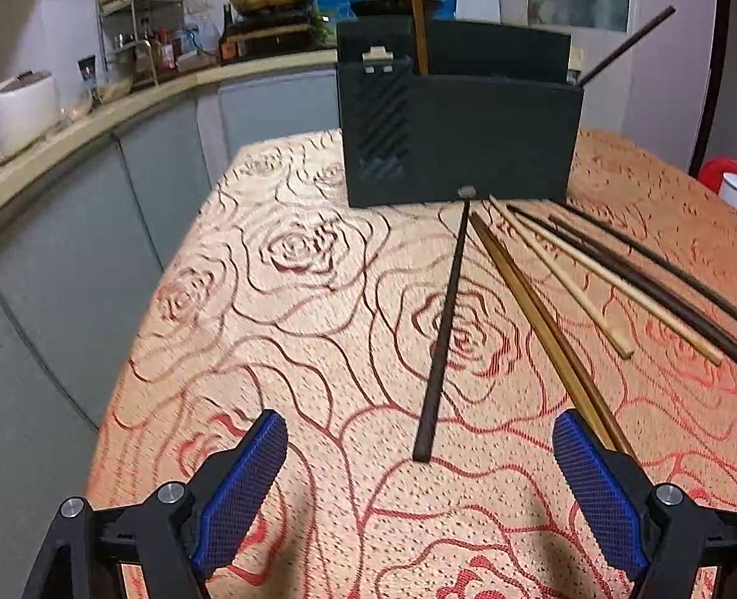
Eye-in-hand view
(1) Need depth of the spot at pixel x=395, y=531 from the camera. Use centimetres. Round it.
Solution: About 13cm from the camera.
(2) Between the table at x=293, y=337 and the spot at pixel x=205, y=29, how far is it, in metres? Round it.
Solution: Just about 1.69m.
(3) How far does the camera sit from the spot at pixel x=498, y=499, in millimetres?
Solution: It's roughly 132mm from the lens.
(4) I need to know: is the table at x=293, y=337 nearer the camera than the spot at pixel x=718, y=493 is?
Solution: no
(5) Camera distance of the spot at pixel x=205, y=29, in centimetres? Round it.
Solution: It's 123cm away.
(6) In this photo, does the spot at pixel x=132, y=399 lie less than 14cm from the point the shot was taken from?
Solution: no
